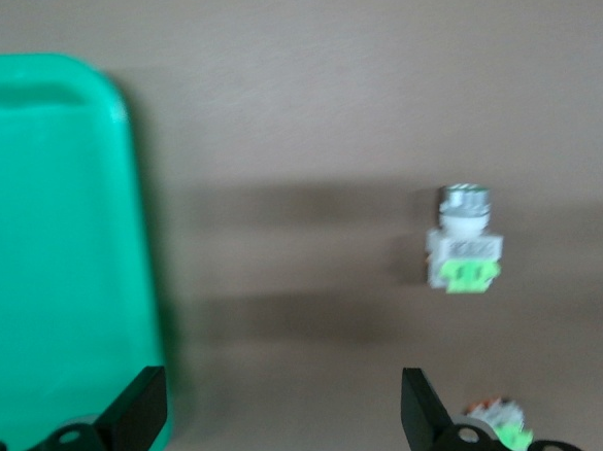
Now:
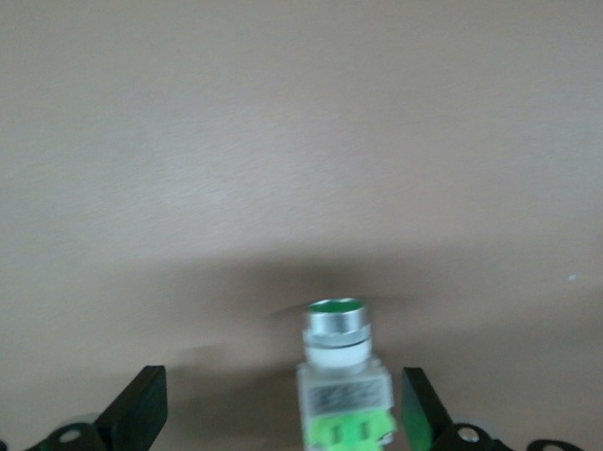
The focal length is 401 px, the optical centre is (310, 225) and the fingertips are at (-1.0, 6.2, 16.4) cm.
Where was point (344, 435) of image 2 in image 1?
[464, 273]
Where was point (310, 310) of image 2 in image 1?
[450, 189]
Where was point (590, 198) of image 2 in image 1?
out of view
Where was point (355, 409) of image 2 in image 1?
[475, 258]
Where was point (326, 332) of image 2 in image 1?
[461, 205]
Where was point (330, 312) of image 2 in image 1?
[466, 192]
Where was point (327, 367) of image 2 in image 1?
[458, 229]
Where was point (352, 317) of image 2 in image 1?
[480, 196]
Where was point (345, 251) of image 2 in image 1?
[474, 151]
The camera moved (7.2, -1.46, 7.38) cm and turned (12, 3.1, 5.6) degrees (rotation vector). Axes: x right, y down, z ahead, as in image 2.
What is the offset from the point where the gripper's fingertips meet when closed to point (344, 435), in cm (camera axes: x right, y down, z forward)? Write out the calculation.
Match in image 1: (464, 273)
Lens distortion: small
With the camera's turn undone = (464, 273) rotated by (-12, -3.1, -5.6) degrees = (454, 345)
Shift in x = 454 - 344 = 110 px
Pixels from centre = 454 - 310 = 144 px
Depth = (focal length * move right - pixels from centre * move ahead) / shift = (401 * 7.2 - 144 * 7.38) / 110 = (2887.2 - 1062.72) / 110 = 1824.48 / 110 = 16.6 cm
Right of the camera = (x - centre x) * depth / focal length = (344 - 310) * 16.6 / 401 = 1.4 cm
Down from the camera = (y - centre y) * depth / focal length = (435 - 225) * 16.6 / 401 = 8.7 cm
Offset = (right, down, depth) - fingertips = (1.4, 8.7, 16.6) - (-1.0, 6.2, 16.4) = (2.4, 2.5, 0.2) cm
Is that point where the fingertips would close? no
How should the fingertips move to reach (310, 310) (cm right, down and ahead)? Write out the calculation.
Match in image 1: (450, 189)
Lens distortion: small
With the camera's turn undone = (450, 189) rotated by (-12, -3.1, -5.6) degrees = (426, 261)
Shift in x = 426 - 310 = 116 px
Pixels from centre = 426 - 310 = 116 px
Depth = (focal length * move right - pixels from centre * move ahead) / shift = (401 * 7.2 - 116 * 7.38) / 116 = (2887.2 - 856.08) / 116 = 2031.12 / 116 = 17.5 cm
Right of the camera = (x - centre x) * depth / focal length = (310 - 310) * 17.5 / 401 = 0.0 cm
Down from the camera = (y - centre y) * depth / focal length = (310 - 225) * 17.5 / 401 = 3.7 cm
Offset = (right, down, depth) - fingertips = (0.0, 3.7, 17.5) - (-1.0, 6.2, 16.4) = (1.0, -2.5, 1.1) cm
Is that point where the fingertips would close? no
